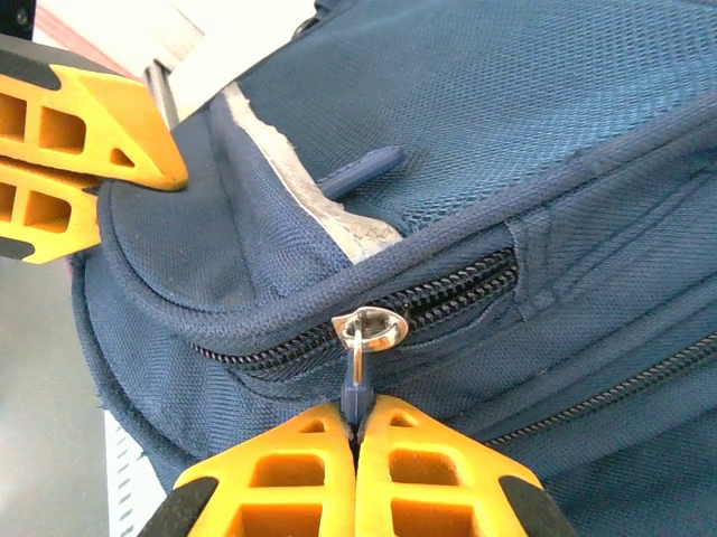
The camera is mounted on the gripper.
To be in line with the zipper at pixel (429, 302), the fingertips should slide 14 mm right.
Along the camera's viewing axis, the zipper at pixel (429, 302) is 86 mm out.
